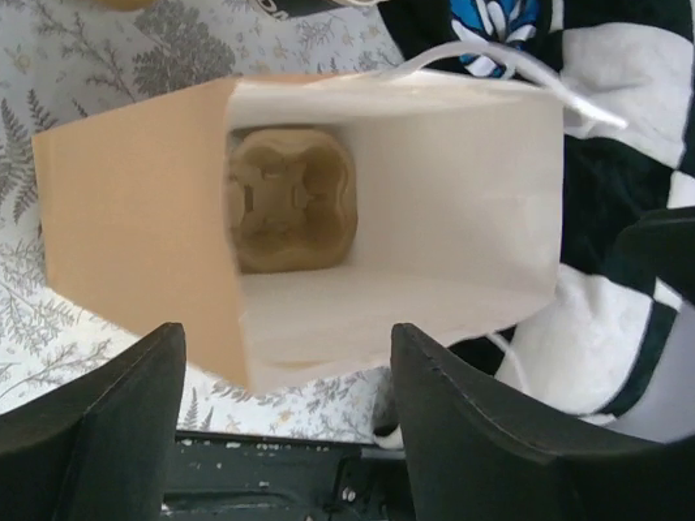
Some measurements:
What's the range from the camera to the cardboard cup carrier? 43.4 centimeters or so.
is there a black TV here No.
